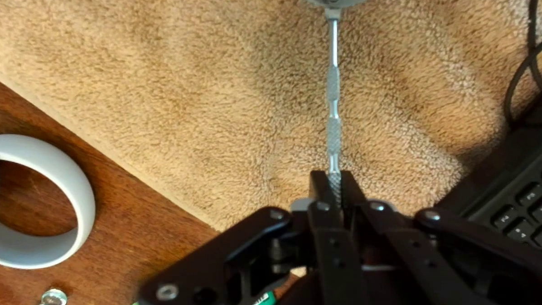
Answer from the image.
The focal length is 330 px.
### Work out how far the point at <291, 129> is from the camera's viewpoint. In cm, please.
21.4 cm

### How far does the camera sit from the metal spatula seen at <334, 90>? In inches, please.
6.5 in

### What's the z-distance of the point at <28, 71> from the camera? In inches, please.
7.7 in

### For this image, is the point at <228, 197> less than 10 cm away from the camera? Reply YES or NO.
NO

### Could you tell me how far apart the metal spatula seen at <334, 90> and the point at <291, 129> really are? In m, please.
0.055 m

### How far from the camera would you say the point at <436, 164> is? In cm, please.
21.6 cm

